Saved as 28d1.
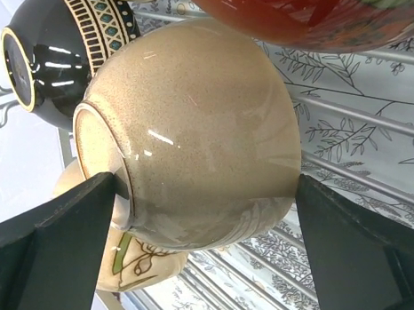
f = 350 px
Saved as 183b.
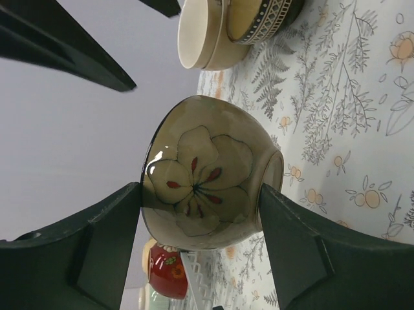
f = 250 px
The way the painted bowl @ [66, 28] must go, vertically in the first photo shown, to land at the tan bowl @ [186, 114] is down.
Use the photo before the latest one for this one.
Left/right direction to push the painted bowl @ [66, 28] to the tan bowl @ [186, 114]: right.
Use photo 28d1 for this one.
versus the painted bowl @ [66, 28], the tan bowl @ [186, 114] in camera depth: closer
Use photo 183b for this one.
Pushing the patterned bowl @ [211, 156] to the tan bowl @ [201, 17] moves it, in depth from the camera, farther
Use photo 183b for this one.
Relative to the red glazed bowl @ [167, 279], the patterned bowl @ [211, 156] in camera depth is closer.
